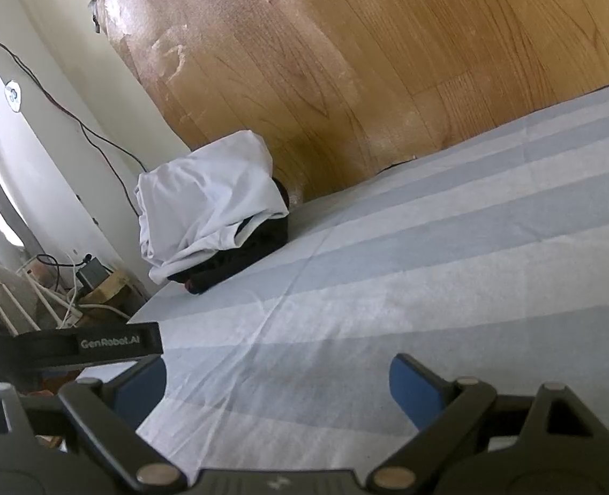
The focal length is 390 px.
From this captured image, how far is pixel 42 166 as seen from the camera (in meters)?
0.73

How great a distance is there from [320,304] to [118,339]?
0.15 meters

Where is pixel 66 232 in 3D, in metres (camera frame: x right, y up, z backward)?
(-0.571, 0.041, -0.837)

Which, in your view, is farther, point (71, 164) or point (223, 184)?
point (71, 164)

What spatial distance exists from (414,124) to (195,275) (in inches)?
13.79

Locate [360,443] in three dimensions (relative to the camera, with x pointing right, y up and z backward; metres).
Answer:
(0.024, -0.081, -0.151)

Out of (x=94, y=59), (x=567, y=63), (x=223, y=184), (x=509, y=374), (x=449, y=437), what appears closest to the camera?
(x=449, y=437)

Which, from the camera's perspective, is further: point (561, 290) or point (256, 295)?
point (256, 295)

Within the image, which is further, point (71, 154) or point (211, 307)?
point (71, 154)

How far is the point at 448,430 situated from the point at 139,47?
0.75m

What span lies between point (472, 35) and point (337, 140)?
25.4cm

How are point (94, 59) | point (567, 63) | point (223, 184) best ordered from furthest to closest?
point (94, 59)
point (223, 184)
point (567, 63)

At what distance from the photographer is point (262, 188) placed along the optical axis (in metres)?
0.48

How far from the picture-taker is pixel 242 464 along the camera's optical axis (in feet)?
0.58

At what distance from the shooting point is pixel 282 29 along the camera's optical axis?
502 millimetres

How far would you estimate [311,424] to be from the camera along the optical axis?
0.589 ft

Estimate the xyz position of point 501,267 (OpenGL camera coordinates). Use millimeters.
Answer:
(106, -10, -195)

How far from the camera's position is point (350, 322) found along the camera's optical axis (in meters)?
0.24

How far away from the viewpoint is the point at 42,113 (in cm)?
69.3

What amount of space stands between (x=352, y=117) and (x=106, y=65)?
51.9cm

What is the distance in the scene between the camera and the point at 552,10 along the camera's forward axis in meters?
0.32

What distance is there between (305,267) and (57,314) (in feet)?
2.11

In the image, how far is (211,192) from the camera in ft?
1.72
